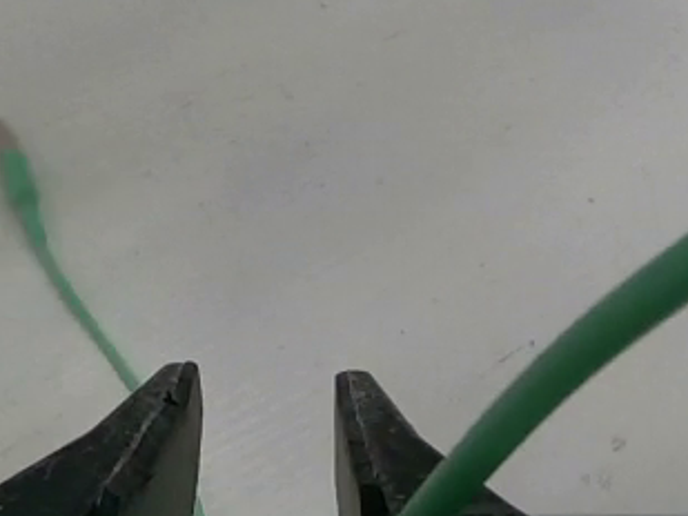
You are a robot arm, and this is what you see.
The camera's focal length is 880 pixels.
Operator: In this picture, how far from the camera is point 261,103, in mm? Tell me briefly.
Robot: Seen from the camera, point 261,103 lies at a depth of 333 mm.
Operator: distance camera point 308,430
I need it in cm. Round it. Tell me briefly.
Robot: In camera coordinates, point 308,430 has a depth of 29 cm.
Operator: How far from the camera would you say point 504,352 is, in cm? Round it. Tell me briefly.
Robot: The estimated depth of point 504,352 from the camera is 33 cm.
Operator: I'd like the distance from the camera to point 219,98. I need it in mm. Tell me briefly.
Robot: The depth of point 219,98 is 327 mm.
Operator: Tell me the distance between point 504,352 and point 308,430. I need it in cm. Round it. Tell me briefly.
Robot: As the crow flies, point 504,352 to point 308,430 is 8 cm.
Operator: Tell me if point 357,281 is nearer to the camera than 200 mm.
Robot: nope
